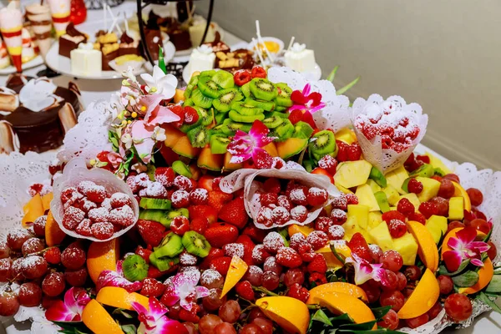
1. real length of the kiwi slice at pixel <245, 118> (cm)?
Lengthwise, the kiwi slice at pixel <245, 118> comes in at around 4.7 centimetres.
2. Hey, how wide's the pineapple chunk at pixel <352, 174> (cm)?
Edge to edge, the pineapple chunk at pixel <352, 174> spans 3.5 centimetres.
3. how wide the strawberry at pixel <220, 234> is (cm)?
The strawberry at pixel <220, 234> is approximately 2.9 centimetres in width.
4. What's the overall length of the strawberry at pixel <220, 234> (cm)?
The physical length of the strawberry at pixel <220, 234> comes to roughly 4.2 centimetres.
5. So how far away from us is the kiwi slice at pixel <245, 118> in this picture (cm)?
The camera sees the kiwi slice at pixel <245, 118> at a depth of 105.3 centimetres.
